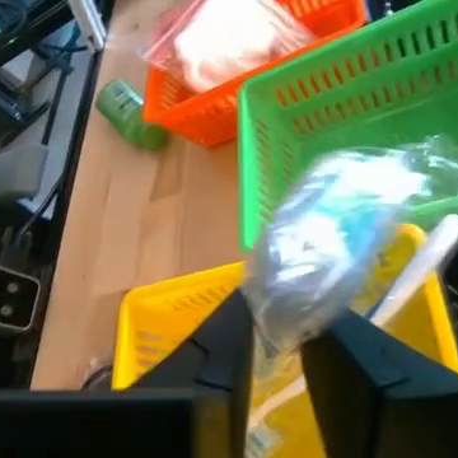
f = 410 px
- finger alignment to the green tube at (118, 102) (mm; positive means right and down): (-120, -32)
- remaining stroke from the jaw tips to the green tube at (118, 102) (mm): 286
